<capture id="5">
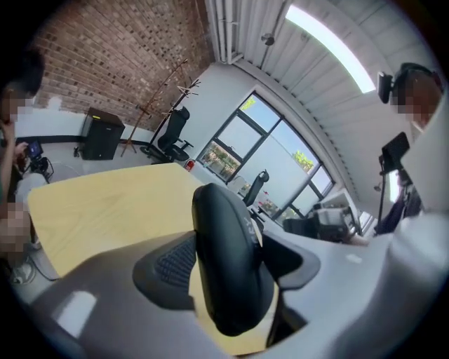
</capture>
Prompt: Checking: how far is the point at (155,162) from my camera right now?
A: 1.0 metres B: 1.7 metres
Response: B

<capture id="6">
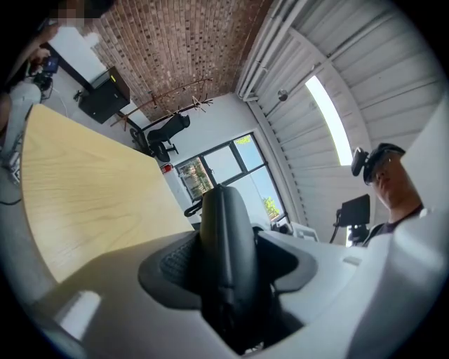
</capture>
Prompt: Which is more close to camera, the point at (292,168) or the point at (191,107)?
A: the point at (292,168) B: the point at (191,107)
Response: B

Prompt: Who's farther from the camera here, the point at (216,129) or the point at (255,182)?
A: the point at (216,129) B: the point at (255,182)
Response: B

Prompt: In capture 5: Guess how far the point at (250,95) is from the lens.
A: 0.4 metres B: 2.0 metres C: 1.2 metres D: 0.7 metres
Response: B

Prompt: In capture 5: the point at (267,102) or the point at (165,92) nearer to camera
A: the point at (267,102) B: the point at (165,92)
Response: B

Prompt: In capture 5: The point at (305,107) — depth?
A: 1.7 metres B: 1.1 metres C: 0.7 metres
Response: A

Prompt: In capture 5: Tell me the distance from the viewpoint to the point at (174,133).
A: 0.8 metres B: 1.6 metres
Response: B

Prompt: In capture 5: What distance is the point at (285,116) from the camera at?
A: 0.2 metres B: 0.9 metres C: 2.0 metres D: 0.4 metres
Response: C

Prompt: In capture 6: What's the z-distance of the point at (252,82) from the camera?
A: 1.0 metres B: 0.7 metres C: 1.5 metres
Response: C

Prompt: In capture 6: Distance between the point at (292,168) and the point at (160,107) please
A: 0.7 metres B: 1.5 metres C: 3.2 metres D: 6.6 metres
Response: C

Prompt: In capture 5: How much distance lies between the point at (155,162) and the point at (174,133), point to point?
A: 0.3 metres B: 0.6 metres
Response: B

